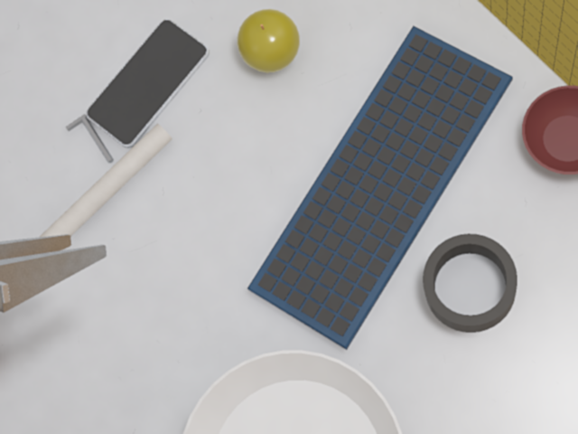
Estimate the distance from the camera to the phone @ x=147, y=83. Answer in meters. Number only. 1.37
What's the straight distance from the hex key @ x=93, y=135 over to the keyboard @ x=379, y=186 in meters? Number only. 0.35
What distance is point x=49, y=299 from the camera at in meters? Number only. 1.33
Tell me how far it is between point x=564, y=97 and the phone @ x=147, y=83. Answer in meters. Number only. 0.48
how far point x=252, y=364 from point x=330, y=221
Answer in meters. Number only. 0.18
